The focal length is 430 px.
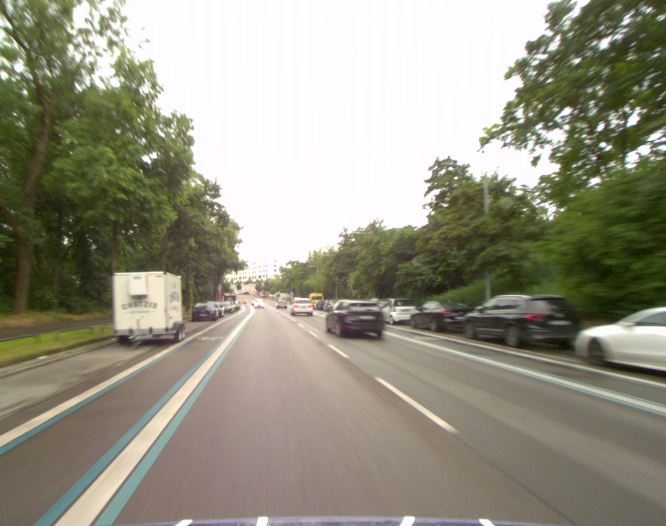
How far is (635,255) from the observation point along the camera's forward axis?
15161mm

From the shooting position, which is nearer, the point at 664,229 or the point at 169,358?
the point at 169,358

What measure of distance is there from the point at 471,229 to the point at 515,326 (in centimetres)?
923

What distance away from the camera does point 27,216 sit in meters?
20.8

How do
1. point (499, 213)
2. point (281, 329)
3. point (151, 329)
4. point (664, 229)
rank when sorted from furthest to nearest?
1. point (499, 213)
2. point (281, 329)
3. point (664, 229)
4. point (151, 329)

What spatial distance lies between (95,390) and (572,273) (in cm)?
1555

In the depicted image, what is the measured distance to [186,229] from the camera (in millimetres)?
31846

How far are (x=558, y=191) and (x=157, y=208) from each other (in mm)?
29253

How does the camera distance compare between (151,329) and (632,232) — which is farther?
(632,232)

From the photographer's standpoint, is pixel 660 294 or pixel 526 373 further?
pixel 660 294

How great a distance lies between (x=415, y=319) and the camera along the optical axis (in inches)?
908

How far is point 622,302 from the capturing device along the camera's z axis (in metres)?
15.7

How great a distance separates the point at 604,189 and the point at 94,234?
25596 millimetres

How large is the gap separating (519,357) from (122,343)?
12647 mm

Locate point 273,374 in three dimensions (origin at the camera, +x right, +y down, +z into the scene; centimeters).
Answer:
(-135, 241, 907)

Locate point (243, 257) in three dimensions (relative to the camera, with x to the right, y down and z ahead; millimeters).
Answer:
(-14083, -698, 63892)

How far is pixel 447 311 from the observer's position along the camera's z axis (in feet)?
65.7

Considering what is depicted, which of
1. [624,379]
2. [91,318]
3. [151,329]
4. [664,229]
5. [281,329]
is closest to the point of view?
[624,379]

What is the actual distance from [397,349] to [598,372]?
16.4ft

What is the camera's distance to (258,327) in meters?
23.3

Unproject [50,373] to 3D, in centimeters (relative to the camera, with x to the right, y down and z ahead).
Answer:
(-687, 264, 930)

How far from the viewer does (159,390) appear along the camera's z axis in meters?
7.44

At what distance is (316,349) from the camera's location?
1328cm
